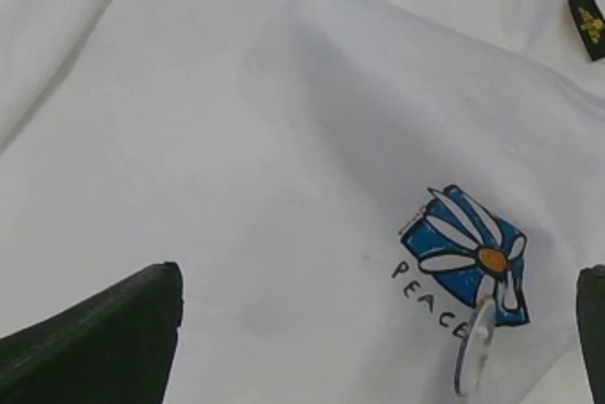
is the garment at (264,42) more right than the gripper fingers No
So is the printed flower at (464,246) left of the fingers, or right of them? right
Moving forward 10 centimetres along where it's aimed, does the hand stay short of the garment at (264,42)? Yes
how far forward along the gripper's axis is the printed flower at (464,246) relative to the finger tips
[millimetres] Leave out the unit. 110
